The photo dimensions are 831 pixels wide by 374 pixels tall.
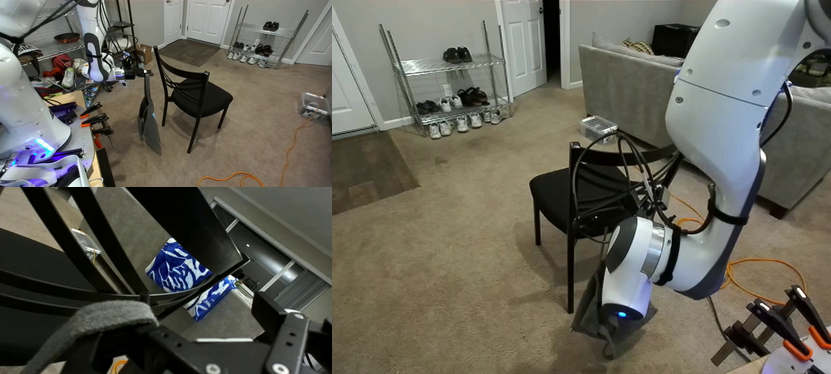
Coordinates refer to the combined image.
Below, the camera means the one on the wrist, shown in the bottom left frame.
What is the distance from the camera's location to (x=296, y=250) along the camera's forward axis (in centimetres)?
393.3

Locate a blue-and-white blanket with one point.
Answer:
[179, 267]

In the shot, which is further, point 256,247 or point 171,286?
point 256,247

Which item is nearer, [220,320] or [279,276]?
[220,320]

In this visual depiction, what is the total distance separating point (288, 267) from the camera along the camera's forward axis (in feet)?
13.196

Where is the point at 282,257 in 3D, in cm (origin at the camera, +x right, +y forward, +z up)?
(248.7, 410.8, 50.3)

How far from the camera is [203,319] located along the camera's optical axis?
1.430 metres

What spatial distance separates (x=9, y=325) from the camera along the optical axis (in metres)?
0.423

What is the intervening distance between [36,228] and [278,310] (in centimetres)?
213.0

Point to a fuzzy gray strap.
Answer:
(111, 314)

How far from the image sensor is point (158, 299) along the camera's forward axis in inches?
12.58

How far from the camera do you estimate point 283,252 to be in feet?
13.310

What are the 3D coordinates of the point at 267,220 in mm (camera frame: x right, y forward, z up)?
(2210, 4197, 1321)

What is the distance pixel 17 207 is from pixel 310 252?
476.3 cm

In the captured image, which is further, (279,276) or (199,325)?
(279,276)

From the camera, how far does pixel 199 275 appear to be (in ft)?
4.478

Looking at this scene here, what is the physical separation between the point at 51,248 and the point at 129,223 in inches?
43.96

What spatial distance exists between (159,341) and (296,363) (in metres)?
0.055

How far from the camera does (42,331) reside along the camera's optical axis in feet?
1.555
